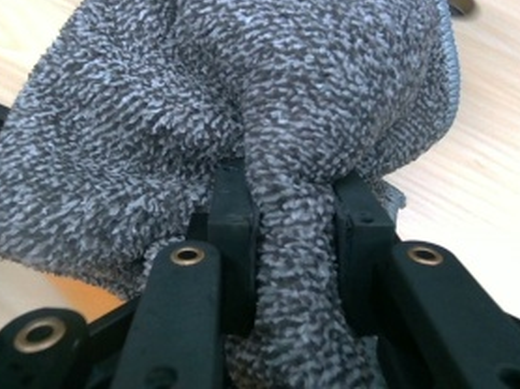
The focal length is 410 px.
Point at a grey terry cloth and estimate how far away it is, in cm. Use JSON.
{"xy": [260, 51], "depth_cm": 8.7}
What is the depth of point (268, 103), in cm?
8.6
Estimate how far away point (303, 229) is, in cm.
7.9
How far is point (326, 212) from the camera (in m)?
0.082
